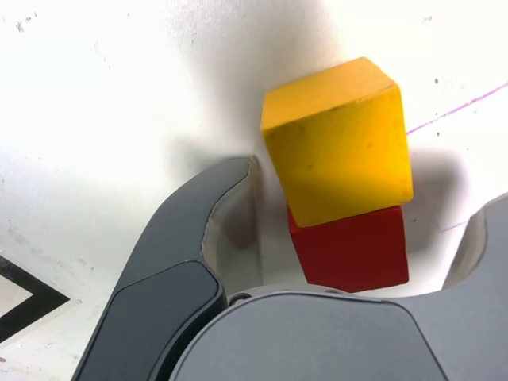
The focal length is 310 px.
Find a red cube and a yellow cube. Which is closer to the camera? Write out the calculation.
Red cube: pixel (350, 245), depth ~ 11.4 cm
Yellow cube: pixel (336, 143), depth ~ 9.3 cm
Depths: 9.3 < 11.4
Answer: yellow cube
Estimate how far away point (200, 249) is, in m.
0.078
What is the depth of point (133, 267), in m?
0.077
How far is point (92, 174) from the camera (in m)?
0.152
